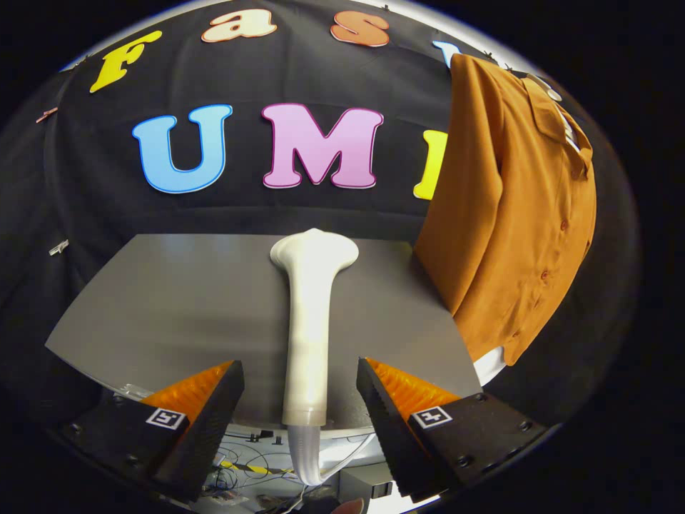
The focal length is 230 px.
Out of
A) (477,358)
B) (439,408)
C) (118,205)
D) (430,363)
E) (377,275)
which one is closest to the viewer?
(439,408)

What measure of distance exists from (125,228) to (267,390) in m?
0.83

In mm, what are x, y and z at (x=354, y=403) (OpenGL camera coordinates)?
(17, -151, -173)

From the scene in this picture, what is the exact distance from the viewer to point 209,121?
0.47m

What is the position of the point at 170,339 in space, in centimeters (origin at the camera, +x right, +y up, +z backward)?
(-18.6, -10.5, -19.2)

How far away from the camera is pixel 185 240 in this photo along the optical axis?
1.155 feet

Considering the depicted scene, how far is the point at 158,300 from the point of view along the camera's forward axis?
0.759 ft

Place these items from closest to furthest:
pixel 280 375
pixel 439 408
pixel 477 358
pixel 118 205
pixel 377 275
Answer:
1. pixel 439 408
2. pixel 280 375
3. pixel 377 275
4. pixel 477 358
5. pixel 118 205

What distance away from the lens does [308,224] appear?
767 mm

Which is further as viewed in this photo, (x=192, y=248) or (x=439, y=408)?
(x=192, y=248)

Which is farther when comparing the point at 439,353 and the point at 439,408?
the point at 439,353

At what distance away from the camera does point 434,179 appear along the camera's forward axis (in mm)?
777

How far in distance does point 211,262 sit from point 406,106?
2.508 feet

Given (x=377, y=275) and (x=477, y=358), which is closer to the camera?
(x=377, y=275)

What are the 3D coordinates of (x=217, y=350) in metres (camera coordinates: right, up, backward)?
(-0.124, -0.111, -0.196)

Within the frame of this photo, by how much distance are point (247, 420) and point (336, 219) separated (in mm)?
712

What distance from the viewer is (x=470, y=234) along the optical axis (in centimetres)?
24.4

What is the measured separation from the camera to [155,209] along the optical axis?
567 millimetres

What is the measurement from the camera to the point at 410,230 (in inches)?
35.26

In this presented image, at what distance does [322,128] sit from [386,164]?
24.3cm

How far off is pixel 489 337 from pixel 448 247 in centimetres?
21.9

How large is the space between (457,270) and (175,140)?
0.76 metres

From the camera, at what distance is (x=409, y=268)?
350mm
